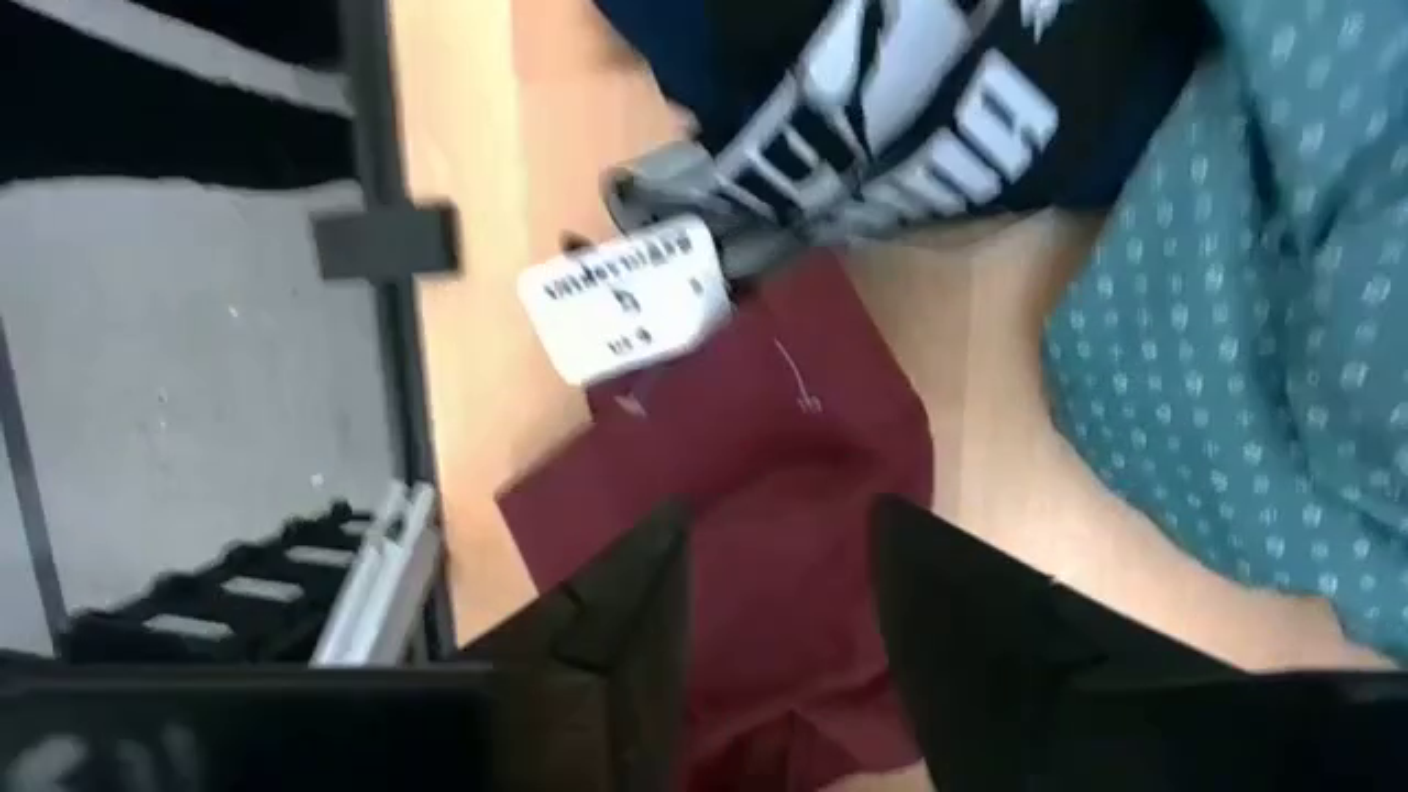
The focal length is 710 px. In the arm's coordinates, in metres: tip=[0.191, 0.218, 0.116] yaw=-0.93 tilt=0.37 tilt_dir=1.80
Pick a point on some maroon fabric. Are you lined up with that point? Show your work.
Maroon fabric: at (771, 430)
Spot straight below the gripper: (854, 406)
Gap right in the picture ≈ -0.022 m
Gap up in the picture ≈ -0.008 m
Picture right, in the arm's axes = (cos(yaw), sin(yaw)) = (cos(-0.93), sin(-0.93)) = (0.598, -0.802)
Picture up, in the arm's axes = (-sin(yaw), cos(yaw)) = (0.802, 0.598)
Move = gap right × picture right + gap up × picture up = -0.022 × (0.598, -0.802) + (-0.008) × (0.802, 0.598) = (-0.020, 0.013) m
Goal = tip + move = (0.191, 0.218) + (-0.020, 0.013) = (0.171, 0.231) m
Distance to move = √((-0.020)² + 0.013²) = 0.024 m
Lined up (within 0.02 m)? 0.024 ≥ 0.02, so no
